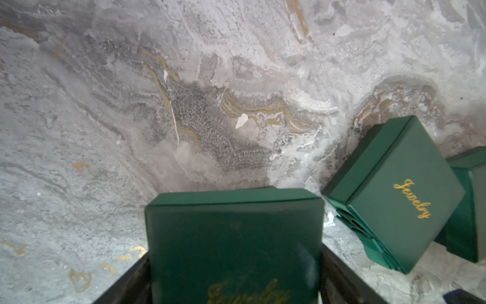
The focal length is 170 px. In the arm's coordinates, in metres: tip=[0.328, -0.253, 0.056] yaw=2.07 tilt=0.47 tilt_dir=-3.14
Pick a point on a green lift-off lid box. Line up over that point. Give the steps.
Green lift-off lid box: pixel (393, 192)
Going straight down, the gripper lands at: (226, 220)
Offset right in the image: about 0.117 m
Offset up in the image: about 0.023 m
Image right, in the arm's axes = (cos(yaw), sin(yaw)) = (cos(2.07), sin(2.07)) = (-0.479, 0.878)
Image up, in the arm's axes = (-sin(yaw), cos(yaw)) = (-0.878, -0.479)
Move = offset right * image right + offset up * image up = 0.117 * (-0.479, 0.878) + 0.023 * (-0.878, -0.479) = (-0.076, 0.092) m
New position = tip + move = (0.328, -0.253) + (-0.076, 0.092) = (0.252, -0.161) m
Length of the move = sqrt((-0.076)^2 + 0.092^2) = 0.119 m
Lined up before moving (within 0.02 m)? 0.119 >= 0.02, so no
